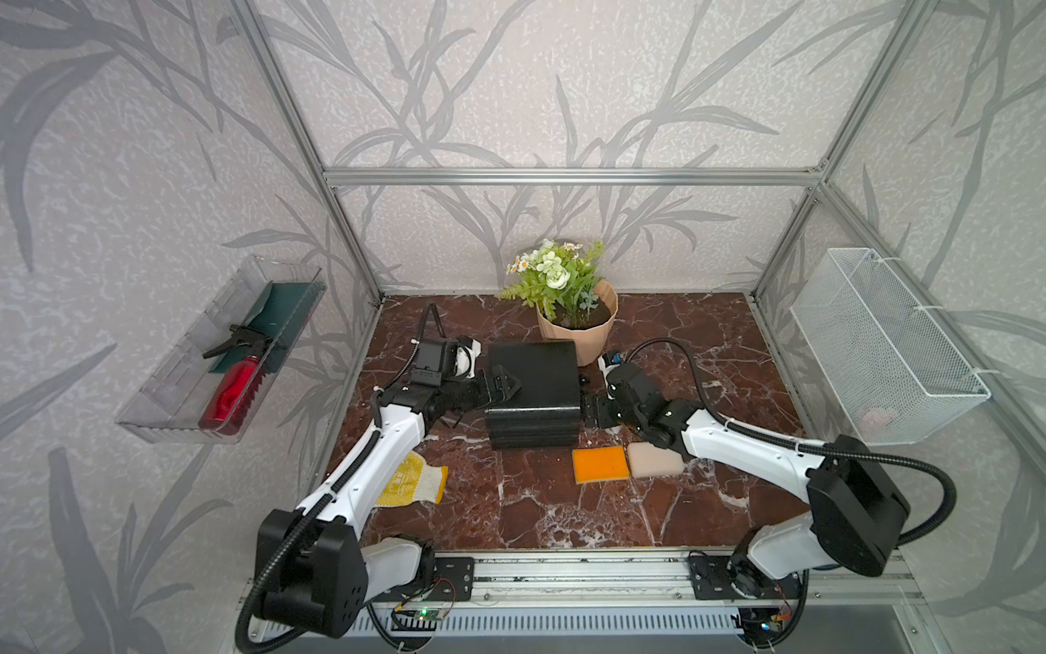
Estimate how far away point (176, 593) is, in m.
0.61
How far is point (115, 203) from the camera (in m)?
0.52
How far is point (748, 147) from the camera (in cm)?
93.6
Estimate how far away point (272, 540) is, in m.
0.40
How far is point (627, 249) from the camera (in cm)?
116.0
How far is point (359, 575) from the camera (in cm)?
43.7
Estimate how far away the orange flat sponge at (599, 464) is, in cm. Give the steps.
Opposite edges: (573, 467), (625, 462)
Real span ≈ 11.8 cm
Apparent span = sqrt((625 - 573)^2 + (467 - 462)^2) = 52 px
Focal length ≈ 400 px
Distance = focal length * real span / apparent span = 400 * 11.8 / 52 = 90.8 cm
